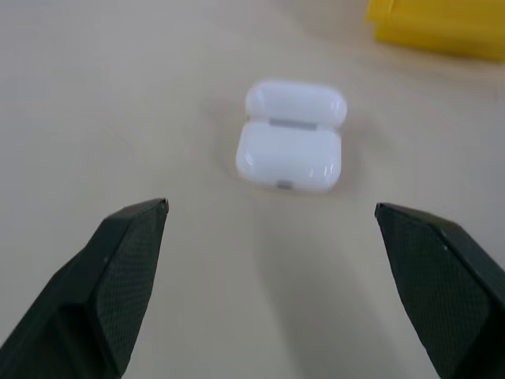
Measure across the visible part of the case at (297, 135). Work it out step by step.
True size ≈ 5.4 cm
Edge pixels: (242, 129), (340, 141)
Apparent size = √((340 − 242)² + (141 − 129)²) = 99 px
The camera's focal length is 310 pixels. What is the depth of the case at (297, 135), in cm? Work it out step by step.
Distance from the camera = focal length × true size ÷ apparent size = 310 × 5.4 ÷ 99 = 16.9 cm
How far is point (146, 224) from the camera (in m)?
0.081
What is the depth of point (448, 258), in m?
0.067
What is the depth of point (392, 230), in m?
0.090
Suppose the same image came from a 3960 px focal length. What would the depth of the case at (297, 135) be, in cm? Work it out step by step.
Distance from the camera = focal length × true size ÷ apparent size = 3960 × 5.4 ÷ 99 = 216.0 cm
